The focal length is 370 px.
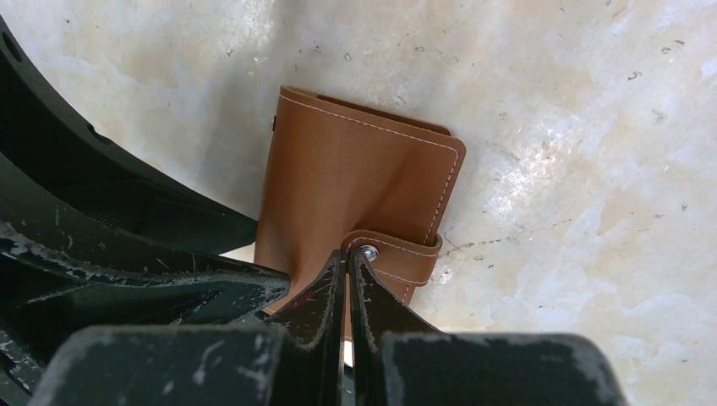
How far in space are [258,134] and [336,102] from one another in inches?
1.58

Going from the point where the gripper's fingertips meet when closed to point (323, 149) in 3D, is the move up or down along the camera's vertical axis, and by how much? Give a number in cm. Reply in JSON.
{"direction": "up", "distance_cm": 4.3}

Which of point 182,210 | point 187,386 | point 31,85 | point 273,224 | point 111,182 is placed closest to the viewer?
point 187,386

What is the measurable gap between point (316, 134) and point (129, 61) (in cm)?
10.0

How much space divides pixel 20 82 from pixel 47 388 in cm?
10.1

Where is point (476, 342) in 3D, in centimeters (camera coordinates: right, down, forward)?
(1.1, 1.2, 3.3)

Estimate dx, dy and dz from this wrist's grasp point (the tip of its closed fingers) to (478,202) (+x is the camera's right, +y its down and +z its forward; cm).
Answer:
(5.5, -2.2, 0.6)

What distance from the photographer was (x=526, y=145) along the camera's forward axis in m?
0.144

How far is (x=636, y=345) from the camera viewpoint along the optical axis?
0.161 meters

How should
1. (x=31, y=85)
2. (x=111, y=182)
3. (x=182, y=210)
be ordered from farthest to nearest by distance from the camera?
(x=182, y=210)
(x=111, y=182)
(x=31, y=85)

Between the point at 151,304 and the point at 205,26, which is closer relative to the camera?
the point at 151,304

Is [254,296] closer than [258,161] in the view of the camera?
Yes

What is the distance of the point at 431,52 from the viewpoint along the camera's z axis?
0.461 ft

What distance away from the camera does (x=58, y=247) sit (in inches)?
2.93

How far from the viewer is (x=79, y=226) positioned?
0.085m

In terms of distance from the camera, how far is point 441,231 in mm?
163

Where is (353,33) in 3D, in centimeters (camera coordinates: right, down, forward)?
(-0.2, -6.8, 14.4)

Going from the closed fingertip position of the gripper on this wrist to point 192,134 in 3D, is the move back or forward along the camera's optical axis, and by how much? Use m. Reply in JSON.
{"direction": "forward", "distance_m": 0.026}

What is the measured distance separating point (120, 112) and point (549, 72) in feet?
0.635

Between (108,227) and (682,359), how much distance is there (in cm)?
22.5

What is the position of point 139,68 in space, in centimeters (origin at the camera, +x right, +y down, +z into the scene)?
(-10.3, -6.4, 16.9)

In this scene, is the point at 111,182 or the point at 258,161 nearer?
the point at 111,182

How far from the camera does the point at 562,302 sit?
16.2cm

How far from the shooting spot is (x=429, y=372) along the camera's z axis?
31mm

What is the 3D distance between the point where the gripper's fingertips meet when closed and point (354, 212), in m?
0.018

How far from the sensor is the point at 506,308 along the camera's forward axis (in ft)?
0.553

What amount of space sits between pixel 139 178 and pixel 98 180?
12 mm
